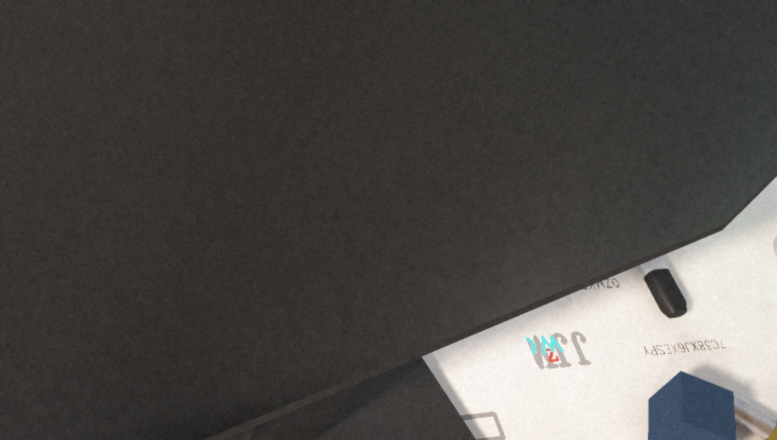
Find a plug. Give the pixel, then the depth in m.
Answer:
[663,288], 0.705 m

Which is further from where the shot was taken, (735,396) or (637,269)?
(637,269)

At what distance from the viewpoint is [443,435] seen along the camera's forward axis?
57.4cm

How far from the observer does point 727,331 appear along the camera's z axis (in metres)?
0.72

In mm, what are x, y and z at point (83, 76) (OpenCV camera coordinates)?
(-56, -26, 203)

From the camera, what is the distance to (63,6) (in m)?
0.18

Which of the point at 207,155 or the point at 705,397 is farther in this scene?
the point at 705,397

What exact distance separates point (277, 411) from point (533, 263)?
0.408 feet

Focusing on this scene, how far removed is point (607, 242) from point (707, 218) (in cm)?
10.2

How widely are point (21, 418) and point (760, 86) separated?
1.003 feet

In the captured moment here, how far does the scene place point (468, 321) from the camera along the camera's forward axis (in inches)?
19.10

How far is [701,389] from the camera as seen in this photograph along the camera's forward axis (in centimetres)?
63.0

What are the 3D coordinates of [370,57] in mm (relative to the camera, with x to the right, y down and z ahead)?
(-4, -38, 254)

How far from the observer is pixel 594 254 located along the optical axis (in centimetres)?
51.1

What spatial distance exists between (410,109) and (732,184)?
31.2cm

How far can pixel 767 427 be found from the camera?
0.66 m

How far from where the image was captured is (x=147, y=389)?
1.126ft

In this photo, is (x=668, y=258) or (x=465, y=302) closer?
(x=465, y=302)
